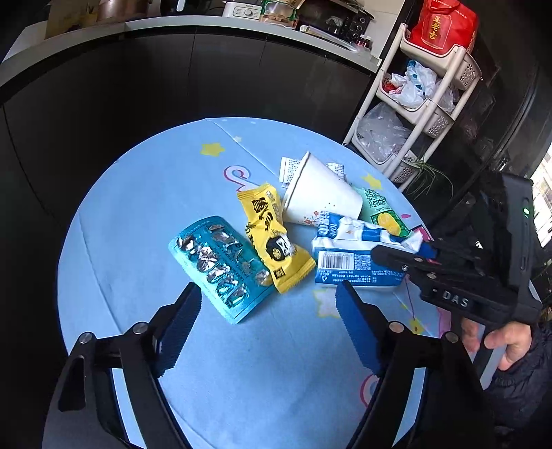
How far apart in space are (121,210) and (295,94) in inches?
39.95

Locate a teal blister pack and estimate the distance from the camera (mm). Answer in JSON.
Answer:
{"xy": [217, 266], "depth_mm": 182}

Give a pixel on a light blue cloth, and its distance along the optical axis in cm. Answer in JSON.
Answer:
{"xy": [145, 214], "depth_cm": 20.4}

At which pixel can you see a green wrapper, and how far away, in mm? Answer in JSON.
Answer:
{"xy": [382, 211], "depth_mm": 260}

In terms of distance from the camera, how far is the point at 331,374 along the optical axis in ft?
0.517

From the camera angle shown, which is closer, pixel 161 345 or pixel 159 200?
pixel 161 345

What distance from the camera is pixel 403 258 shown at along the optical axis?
157 millimetres

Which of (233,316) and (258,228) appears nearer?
(233,316)

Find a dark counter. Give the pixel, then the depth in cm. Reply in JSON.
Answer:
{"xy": [173, 69], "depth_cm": 63.4}

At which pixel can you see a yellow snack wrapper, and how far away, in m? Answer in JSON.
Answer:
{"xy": [276, 242], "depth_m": 0.185}

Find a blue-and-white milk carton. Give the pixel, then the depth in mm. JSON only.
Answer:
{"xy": [348, 252], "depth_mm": 194}

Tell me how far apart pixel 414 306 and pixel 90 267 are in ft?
1.256

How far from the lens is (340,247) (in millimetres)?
195

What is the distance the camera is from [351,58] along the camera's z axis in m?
0.731

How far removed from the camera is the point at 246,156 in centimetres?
30.6

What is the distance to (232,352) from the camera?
15.2cm

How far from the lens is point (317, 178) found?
0.219 metres

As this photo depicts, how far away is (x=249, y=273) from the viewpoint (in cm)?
18.6

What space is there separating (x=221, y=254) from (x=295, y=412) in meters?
0.159

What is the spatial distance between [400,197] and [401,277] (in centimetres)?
26.2

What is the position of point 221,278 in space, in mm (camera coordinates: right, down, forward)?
(-43, 40, 178)

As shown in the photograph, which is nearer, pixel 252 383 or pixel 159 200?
pixel 252 383

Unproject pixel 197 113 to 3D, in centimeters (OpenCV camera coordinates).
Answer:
(-34.9, -56.5, 85.6)
